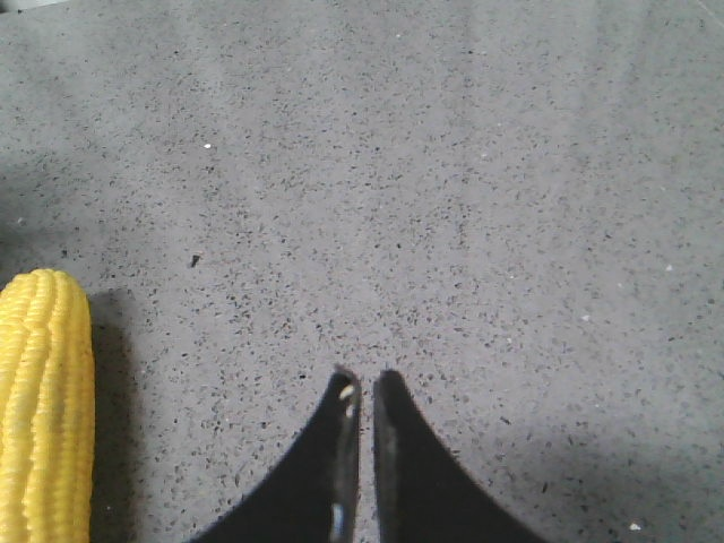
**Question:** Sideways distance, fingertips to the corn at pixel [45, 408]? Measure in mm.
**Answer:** It comes to 117 millimetres left.

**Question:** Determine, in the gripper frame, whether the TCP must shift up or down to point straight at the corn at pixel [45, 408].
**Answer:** Go down.

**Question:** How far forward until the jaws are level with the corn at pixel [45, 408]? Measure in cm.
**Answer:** Estimated 7.6 centimetres.

